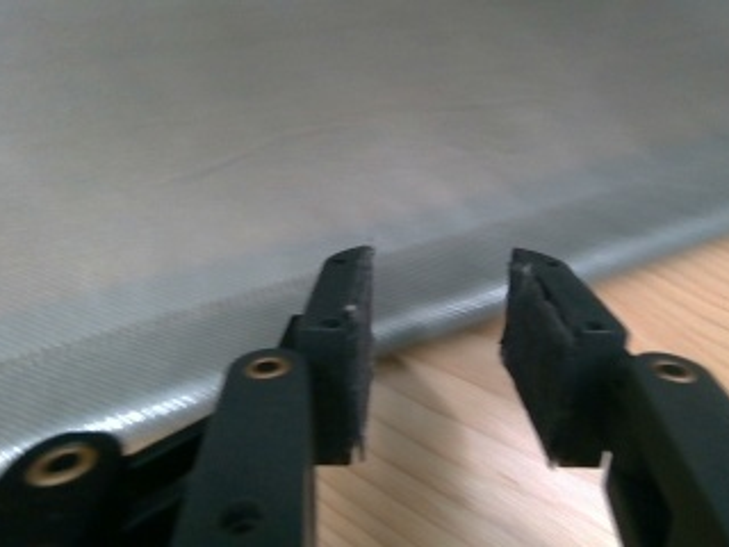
sensor-to-pixel <263, 276> distance: 0.14 m
pixel <263, 276> to pixel <463, 516> straight line: 0.08 m
pixel <160, 450> distance from lens: 0.07 m
pixel <215, 90> z-depth: 0.18 m
lens-to-pixel <408, 518> distance: 0.11 m
